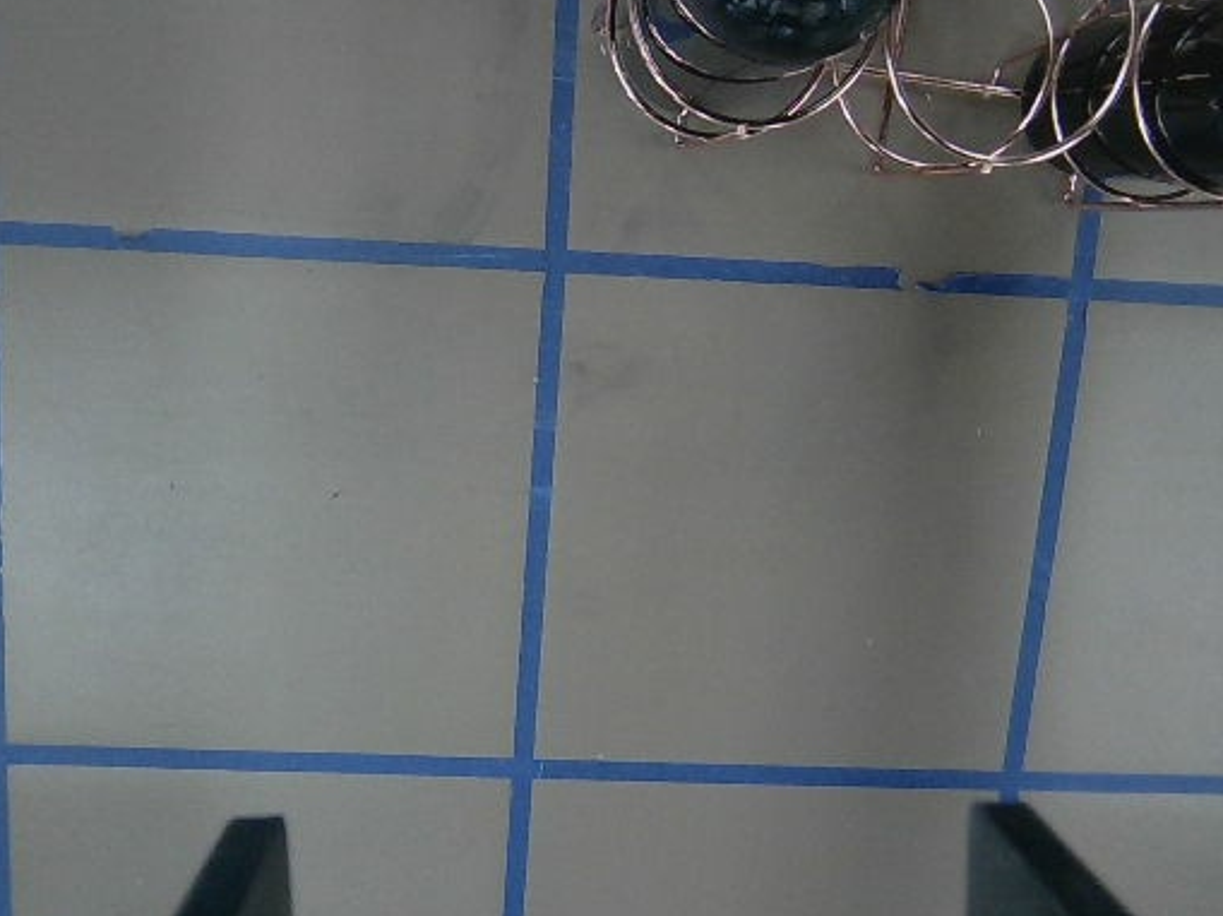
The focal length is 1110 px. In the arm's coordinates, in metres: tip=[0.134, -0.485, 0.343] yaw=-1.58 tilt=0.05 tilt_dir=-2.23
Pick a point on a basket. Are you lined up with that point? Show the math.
Basket: pixel (967, 85)
Where the gripper would land: (539, 460)
Gap right in the picture ≈ 0.186 m
Gap up in the picture ≈ 0.160 m
Picture right, in the arm's axes = (cos(yaw), sin(yaw)) = (cos(-1.58), sin(-1.58)) = (-0.009, -1.000)
Picture up, in the arm's axes = (-sin(yaw), cos(yaw)) = (1.000, -0.009)
Move = gap right × picture right + gap up × picture up = 0.186 × (-0.009, -1.000) + 0.160 × (1.000, -0.009) = (0.158, -0.187) m
New position = tip + move = (0.134, -0.485) + (0.158, -0.187) = (0.292, -0.672) m
Distance to move = √(0.158² + (-0.187)²) = 0.245 m
Lined up (within 0.02 m)? 0.245 ≥ 0.02, so no
